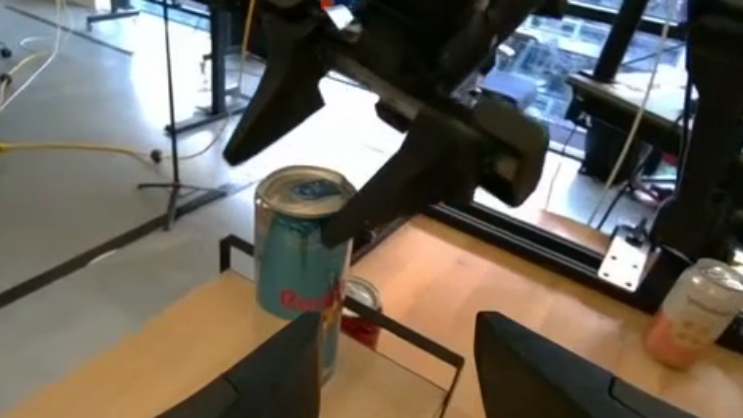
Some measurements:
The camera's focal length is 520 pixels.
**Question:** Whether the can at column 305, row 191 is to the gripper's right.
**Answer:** No.

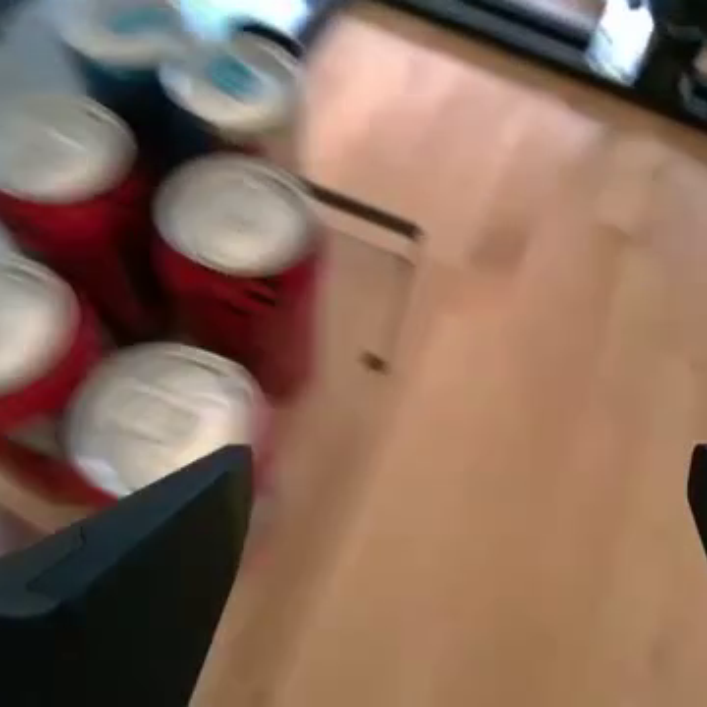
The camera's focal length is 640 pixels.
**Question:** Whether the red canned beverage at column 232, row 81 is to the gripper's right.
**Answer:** No.

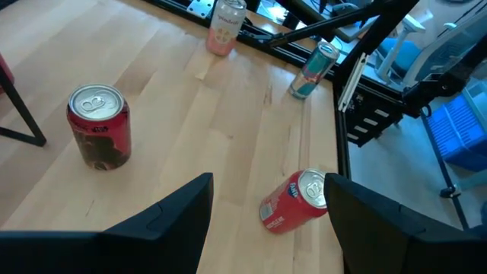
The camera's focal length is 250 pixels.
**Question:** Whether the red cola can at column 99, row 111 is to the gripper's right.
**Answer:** No.

